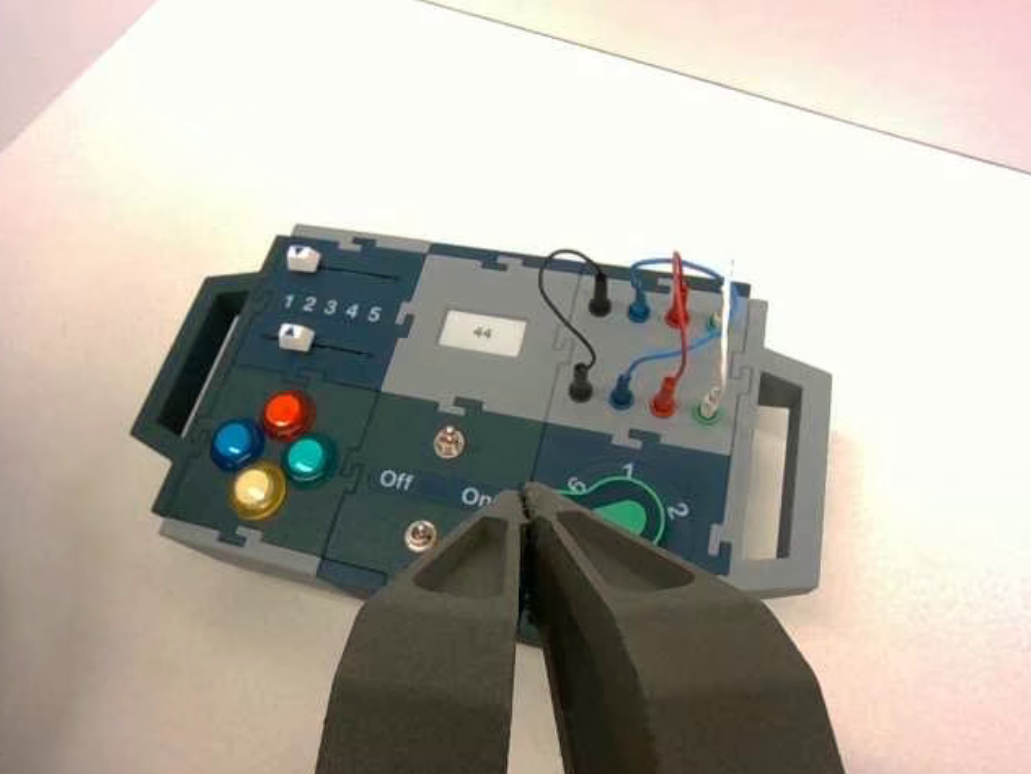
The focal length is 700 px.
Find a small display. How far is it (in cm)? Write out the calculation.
Location: (486, 333)
Endpoints: (443, 326), (522, 340)
Size in the image = √((522 - 443)² + (340 - 326)²) = 80 px
Real size ≈ 4.8 cm
Distance from the camera = focal length · real size / size in the image = 700 · 4.8 / 80 = 42.0 cm
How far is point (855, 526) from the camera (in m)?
0.418
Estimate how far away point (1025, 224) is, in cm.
48.3
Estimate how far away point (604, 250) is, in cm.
52.6
